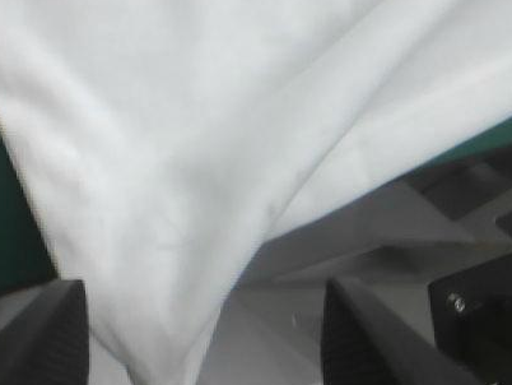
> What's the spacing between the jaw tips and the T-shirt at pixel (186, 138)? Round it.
Around 10cm, I'd say.
